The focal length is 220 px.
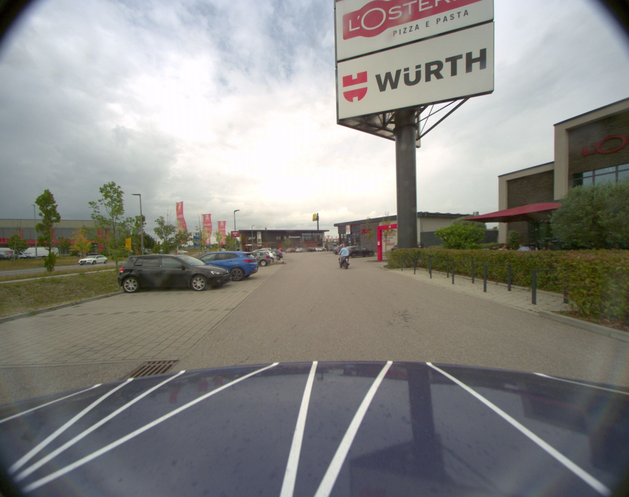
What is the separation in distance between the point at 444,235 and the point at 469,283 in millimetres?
3811

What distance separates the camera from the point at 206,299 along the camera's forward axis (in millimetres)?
7762

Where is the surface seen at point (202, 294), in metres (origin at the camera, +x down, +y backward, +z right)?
(1.68, -8.49, -4.35)

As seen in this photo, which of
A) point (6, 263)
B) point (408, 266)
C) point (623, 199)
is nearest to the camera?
point (623, 199)

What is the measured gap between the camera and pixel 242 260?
1122 centimetres

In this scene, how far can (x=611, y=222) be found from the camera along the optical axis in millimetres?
5138

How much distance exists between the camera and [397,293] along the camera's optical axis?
740cm

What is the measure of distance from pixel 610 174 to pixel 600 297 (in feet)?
59.1

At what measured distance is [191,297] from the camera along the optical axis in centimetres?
805

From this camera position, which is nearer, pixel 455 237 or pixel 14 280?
pixel 455 237

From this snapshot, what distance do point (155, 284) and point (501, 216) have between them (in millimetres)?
15647

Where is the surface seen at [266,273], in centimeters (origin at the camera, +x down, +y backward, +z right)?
(157, -1518, -340)

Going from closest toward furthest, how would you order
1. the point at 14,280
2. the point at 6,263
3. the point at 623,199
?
1. the point at 623,199
2. the point at 14,280
3. the point at 6,263

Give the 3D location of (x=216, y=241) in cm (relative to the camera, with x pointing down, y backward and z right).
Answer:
(-138, -3184, -1431)

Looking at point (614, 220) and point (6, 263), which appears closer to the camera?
point (614, 220)

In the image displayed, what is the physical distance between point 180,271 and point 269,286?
355cm

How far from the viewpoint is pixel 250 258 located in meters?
11.2

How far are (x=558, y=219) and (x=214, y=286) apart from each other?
37.1 feet

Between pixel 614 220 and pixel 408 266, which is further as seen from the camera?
pixel 408 266

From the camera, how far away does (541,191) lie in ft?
55.1

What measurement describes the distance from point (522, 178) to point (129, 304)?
86.0ft

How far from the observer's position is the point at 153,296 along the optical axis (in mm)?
8490

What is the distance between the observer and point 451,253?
9.94 metres
